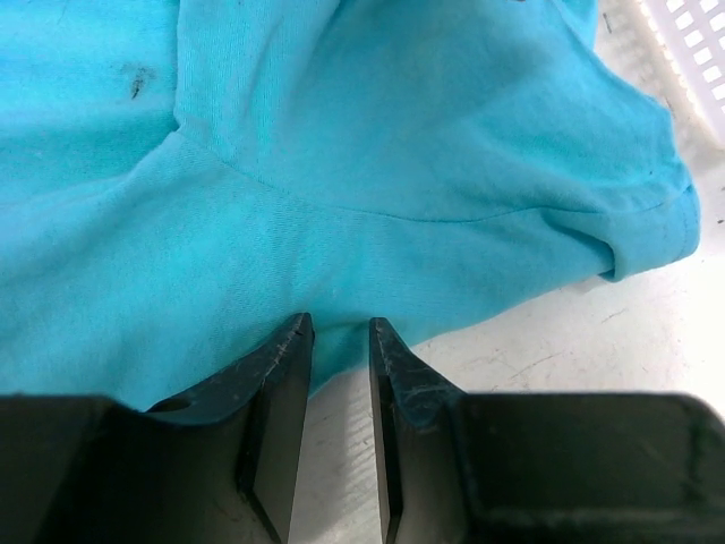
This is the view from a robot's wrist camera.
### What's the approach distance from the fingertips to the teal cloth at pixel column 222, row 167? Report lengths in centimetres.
3.6 cm.

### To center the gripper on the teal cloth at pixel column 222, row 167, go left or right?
Left.

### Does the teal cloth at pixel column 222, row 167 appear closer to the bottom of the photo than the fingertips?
No.

